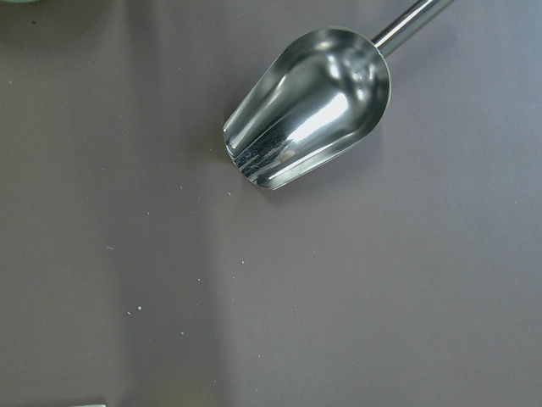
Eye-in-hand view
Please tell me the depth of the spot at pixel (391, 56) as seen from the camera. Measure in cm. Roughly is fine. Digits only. 35
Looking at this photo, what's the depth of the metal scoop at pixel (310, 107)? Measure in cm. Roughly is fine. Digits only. 33
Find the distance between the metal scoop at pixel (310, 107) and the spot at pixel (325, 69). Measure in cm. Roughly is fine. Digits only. 3
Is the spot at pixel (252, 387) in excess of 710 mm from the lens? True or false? False
